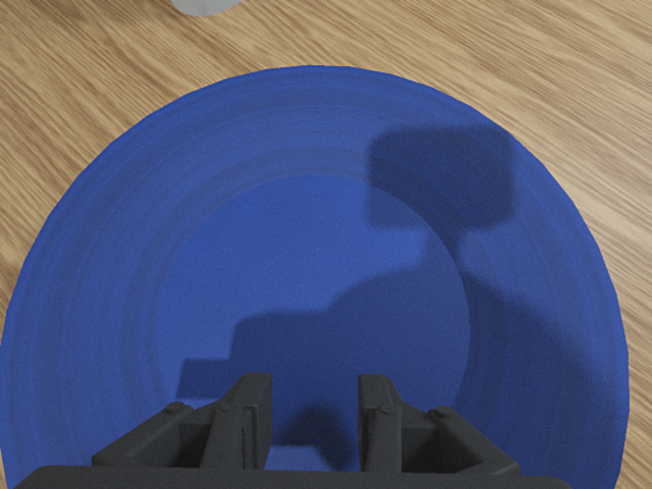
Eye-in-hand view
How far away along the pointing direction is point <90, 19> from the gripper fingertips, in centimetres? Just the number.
10.0
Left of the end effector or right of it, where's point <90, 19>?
left
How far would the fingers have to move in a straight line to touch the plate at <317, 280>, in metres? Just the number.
0.052
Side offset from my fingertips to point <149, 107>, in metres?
left: 0.093
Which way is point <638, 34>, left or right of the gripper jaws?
right
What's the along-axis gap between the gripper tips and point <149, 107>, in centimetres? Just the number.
7.5
